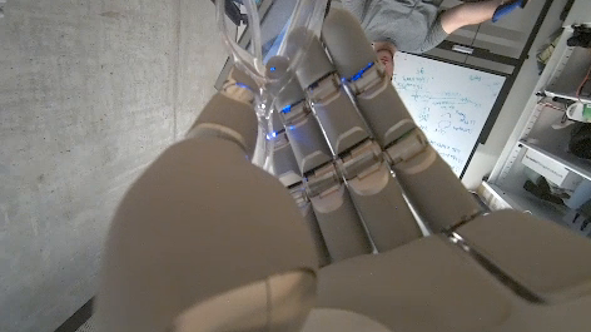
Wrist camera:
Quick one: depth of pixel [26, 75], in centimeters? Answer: 94.5 cm
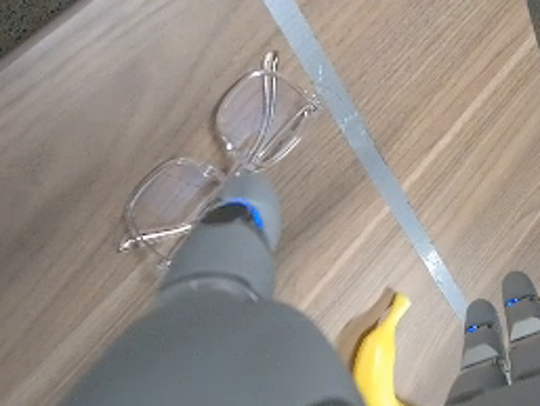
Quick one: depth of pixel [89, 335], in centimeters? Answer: 32.0 cm
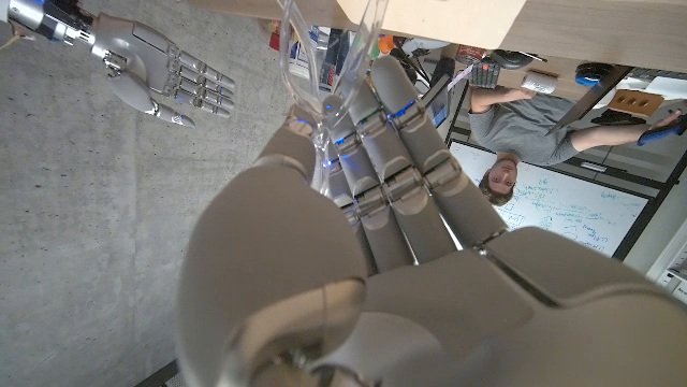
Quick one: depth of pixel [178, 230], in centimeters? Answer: 106.6 cm
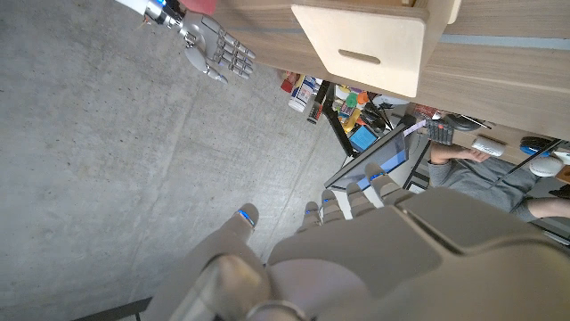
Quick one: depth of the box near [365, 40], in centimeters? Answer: 22.1 cm
